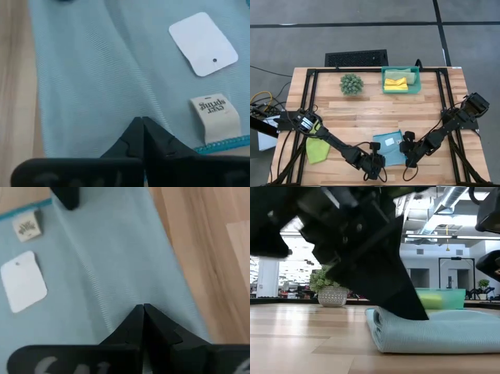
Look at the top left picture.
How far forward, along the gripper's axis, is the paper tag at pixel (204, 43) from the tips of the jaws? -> The paper tag at pixel (204, 43) is 0.042m ahead.
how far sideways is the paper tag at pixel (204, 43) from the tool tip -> Roughly 0.053m right.
